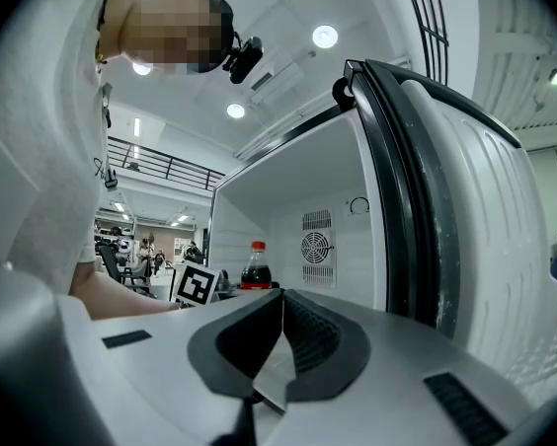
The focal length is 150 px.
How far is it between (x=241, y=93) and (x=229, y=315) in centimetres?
453.7

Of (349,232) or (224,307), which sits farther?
(349,232)

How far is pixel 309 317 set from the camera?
3.05 inches

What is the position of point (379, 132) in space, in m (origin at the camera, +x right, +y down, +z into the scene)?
(0.073, -0.065, 0.084)

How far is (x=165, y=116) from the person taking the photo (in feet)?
10.44

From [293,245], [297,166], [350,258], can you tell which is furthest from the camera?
[293,245]

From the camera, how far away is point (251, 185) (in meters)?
0.34

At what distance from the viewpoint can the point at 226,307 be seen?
3.12 inches

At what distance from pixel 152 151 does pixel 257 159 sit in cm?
478.2

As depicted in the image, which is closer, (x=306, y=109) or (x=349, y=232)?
(x=349, y=232)

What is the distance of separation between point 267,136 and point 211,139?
1854 mm

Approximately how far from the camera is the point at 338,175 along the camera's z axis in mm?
273

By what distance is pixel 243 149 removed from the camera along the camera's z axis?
4.89 meters

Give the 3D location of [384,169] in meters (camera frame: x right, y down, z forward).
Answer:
(0.074, -0.037, 0.086)

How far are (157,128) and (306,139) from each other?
523.9 cm

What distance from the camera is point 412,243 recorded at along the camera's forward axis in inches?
2.60

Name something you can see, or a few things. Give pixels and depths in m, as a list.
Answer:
- cola bottle (257,268): 0.283 m
- fan grille (316,248): 0.382 m

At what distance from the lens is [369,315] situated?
0.07m
